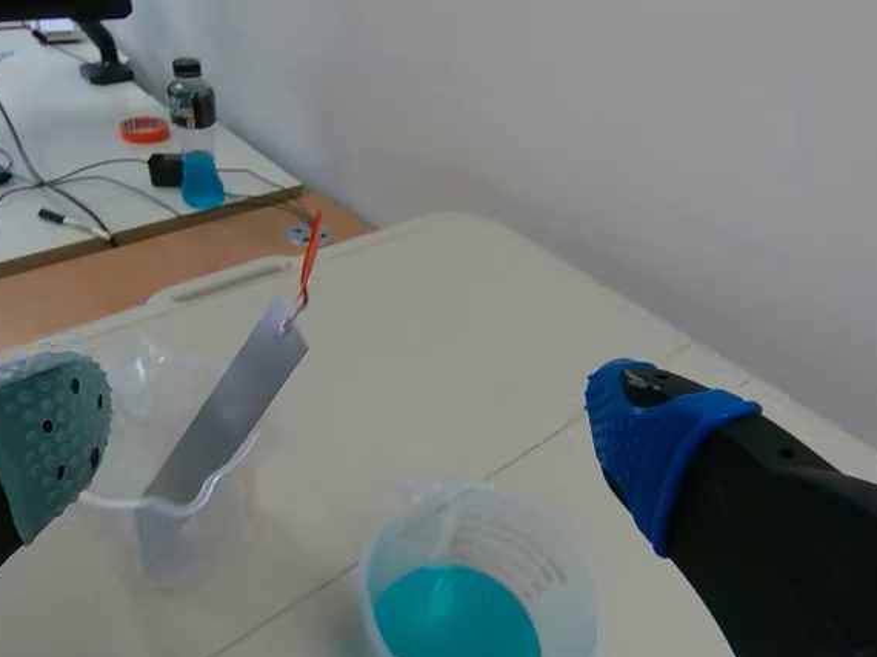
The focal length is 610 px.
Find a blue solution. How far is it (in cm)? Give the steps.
Location: (202, 188)
Endpoints: (203, 151), (203, 208)
Size in the image = 208 - 151 = 57 px
Actual size ≈ 8.9 cm
Distance = focal length × actual size / size in the image = 610 × 8.9 / 57 = 95.2 cm
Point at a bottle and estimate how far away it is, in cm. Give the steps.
Location: (188, 93)
Endpoints: (187, 57), (202, 208)
Size in the image = √((202 - 187)² + (208 - 57)²) = 152 px
Actual size ≈ 22.6 cm
Distance = focal length × actual size / size in the image = 610 × 22.6 / 152 = 90.7 cm
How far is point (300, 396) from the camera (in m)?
0.410
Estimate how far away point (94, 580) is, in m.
0.300
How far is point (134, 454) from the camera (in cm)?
31.8
